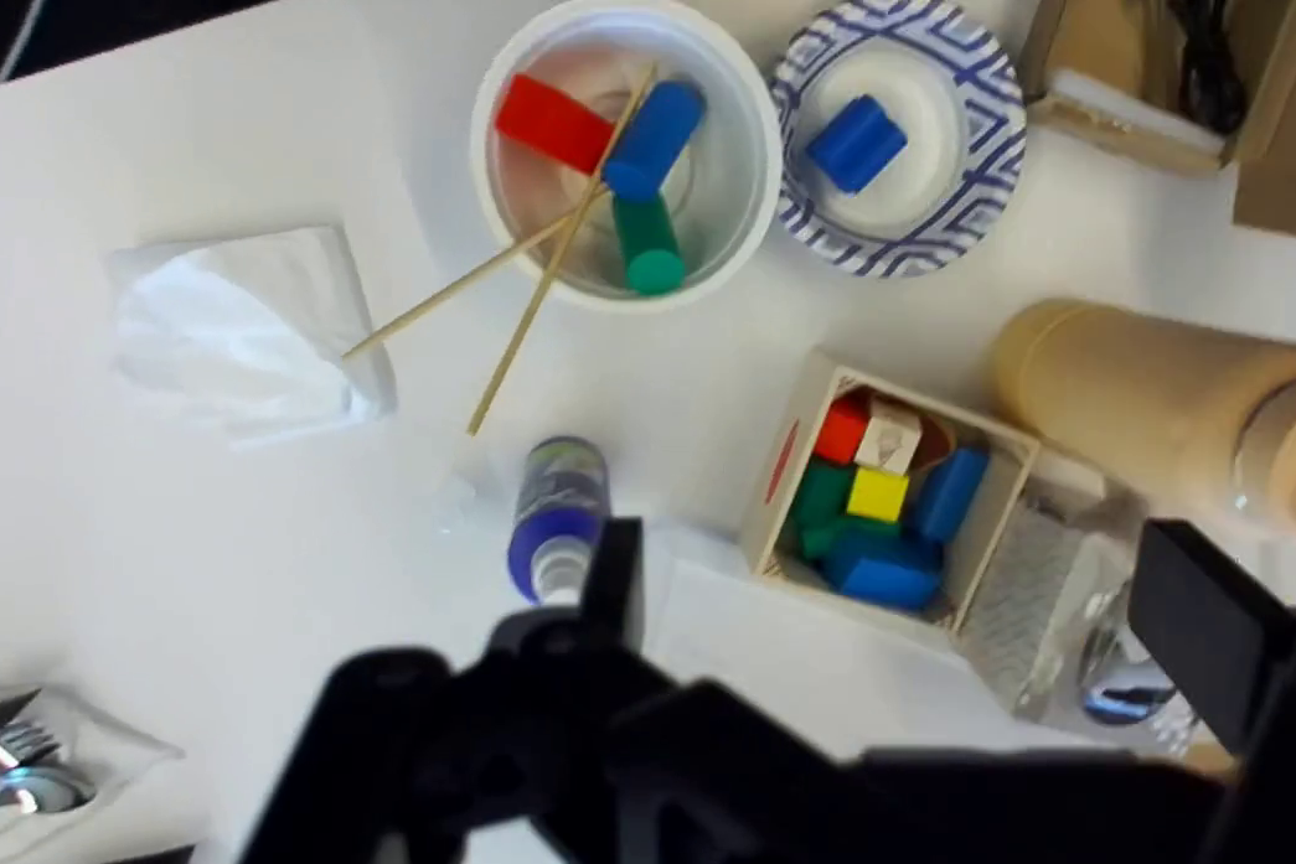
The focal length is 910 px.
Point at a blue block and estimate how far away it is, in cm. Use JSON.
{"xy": [855, 141], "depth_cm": 49.9}
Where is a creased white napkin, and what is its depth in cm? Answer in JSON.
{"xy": [243, 330], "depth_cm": 48.4}
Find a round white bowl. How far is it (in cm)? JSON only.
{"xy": [736, 174], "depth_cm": 49.0}
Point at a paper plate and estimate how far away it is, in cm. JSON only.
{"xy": [984, 174], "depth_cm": 52.0}
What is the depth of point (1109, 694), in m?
0.484
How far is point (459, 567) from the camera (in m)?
0.555
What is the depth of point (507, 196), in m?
0.459
